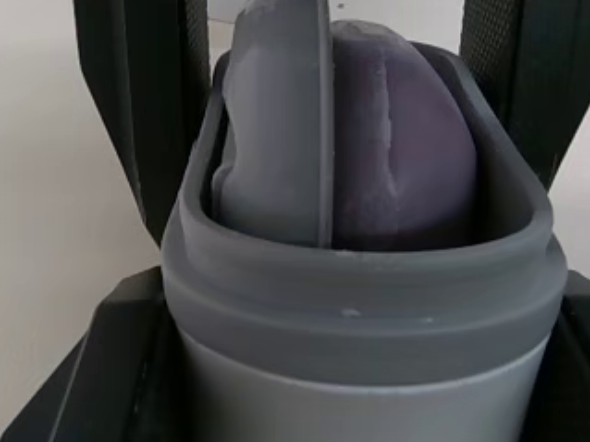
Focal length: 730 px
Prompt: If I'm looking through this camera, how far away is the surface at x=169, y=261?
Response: 7.1 centimeters

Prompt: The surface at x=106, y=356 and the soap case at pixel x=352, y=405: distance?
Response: 2.4 centimeters

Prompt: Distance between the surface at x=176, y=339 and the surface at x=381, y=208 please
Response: 2.5 centimeters

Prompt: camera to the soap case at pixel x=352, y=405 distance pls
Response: 6.7 centimeters

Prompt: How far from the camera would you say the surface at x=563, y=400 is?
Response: 7.3 centimeters

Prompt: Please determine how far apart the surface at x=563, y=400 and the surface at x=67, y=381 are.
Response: 4.9 centimeters

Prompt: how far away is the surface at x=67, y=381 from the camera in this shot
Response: 6.7 centimeters

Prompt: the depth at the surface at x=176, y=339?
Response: 7.5 centimeters

